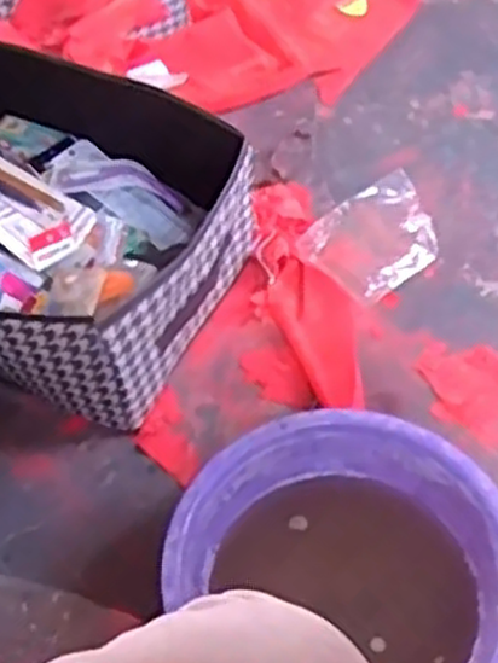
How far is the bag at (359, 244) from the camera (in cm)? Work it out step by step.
Edge pixels: (303, 259), (413, 185)
Actual span ≈ 15.7 cm
Apparent span = √((413 - 303)² + (259 - 185)²) = 133 px
Focal length ≈ 920 px
Depth = focal length × actual span / apparent span = 920 × 15.7 / 133 = 108.6 cm
